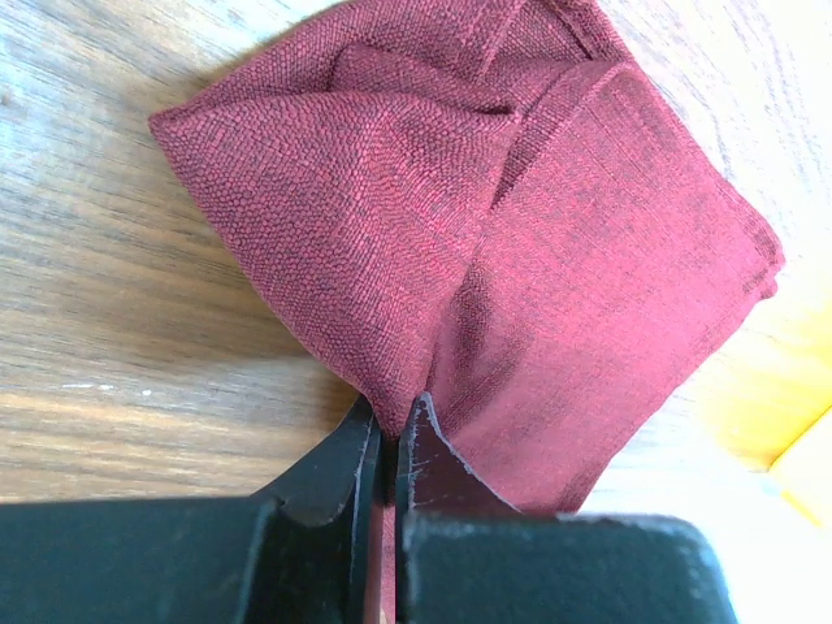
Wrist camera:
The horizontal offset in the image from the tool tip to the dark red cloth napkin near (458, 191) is 1.7 centimeters right.
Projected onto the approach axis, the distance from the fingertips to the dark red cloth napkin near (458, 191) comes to 2.4 centimeters.
